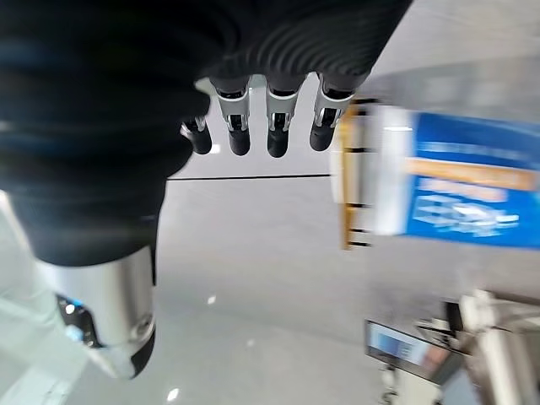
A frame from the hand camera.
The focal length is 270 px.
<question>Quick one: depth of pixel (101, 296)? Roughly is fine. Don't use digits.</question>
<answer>nine centimetres</answer>
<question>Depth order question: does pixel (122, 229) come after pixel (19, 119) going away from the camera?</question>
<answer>yes</answer>
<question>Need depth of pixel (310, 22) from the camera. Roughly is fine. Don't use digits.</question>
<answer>six centimetres</answer>
